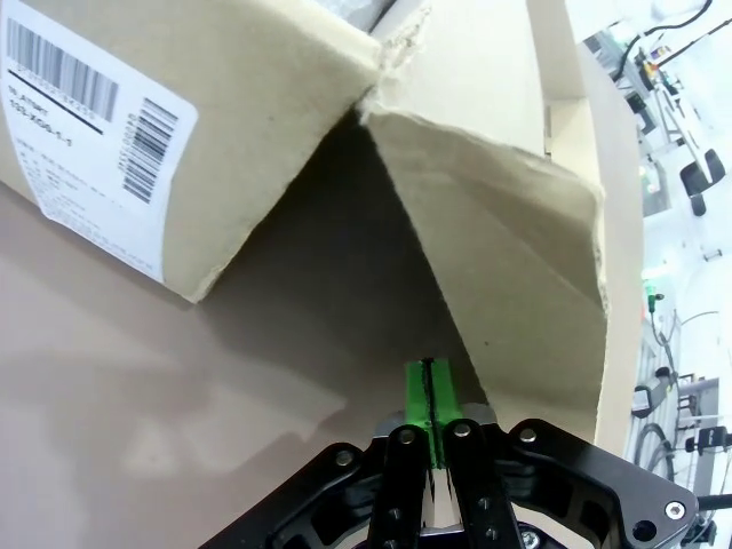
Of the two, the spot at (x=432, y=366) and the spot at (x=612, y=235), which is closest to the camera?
the spot at (x=432, y=366)
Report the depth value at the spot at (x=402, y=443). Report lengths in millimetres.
about 100 mm
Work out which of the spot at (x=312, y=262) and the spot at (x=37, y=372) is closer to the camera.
the spot at (x=37, y=372)
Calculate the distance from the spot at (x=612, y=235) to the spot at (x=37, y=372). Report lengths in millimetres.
about 450 mm
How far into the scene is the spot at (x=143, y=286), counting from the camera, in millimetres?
about 133 mm
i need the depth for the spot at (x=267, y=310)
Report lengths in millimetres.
about 157 mm
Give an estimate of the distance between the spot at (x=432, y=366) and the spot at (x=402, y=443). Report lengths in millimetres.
about 45 mm
